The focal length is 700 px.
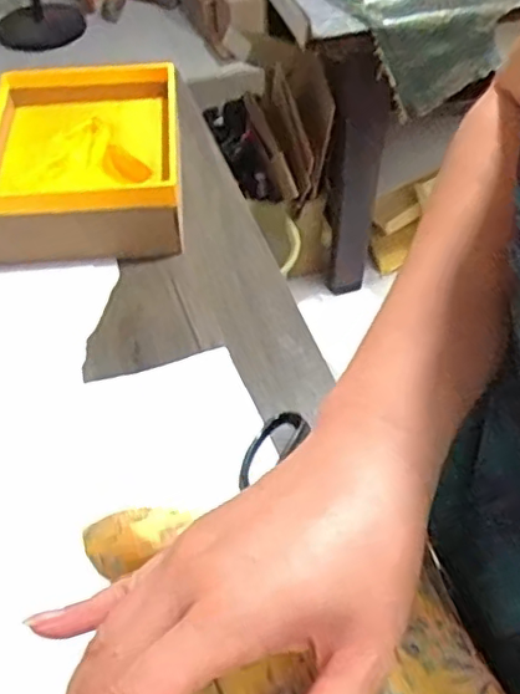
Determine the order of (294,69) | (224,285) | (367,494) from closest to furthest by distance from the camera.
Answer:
1. (367,494)
2. (224,285)
3. (294,69)

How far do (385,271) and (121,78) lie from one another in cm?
102.9

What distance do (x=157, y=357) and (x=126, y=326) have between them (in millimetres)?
54

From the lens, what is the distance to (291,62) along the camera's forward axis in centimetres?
177.2

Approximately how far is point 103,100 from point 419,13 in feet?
2.087

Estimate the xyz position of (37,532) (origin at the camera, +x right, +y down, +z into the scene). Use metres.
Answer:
(-0.204, 0.171, 0.646)

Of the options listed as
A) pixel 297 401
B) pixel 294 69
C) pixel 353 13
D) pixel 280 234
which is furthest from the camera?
pixel 294 69

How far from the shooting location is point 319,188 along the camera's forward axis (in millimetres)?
1581

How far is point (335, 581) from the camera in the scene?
22.7 cm

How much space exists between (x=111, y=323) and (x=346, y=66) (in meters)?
0.772

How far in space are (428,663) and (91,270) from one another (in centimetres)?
57.8

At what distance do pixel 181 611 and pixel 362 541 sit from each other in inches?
2.48

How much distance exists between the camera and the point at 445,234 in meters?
0.316

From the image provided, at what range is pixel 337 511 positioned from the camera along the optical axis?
240 millimetres

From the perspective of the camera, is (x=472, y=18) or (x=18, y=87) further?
(x=472, y=18)

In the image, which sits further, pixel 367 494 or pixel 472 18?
pixel 472 18

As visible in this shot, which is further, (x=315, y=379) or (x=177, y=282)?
(x=177, y=282)

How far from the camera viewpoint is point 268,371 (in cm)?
67.1

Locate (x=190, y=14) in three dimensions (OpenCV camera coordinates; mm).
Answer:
(-245, -1185, 2421)

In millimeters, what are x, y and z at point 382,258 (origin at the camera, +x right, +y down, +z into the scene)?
(303, -221, 1725)

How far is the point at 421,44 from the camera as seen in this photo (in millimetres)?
1178

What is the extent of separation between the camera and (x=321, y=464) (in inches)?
10.15

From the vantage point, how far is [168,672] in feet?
0.692
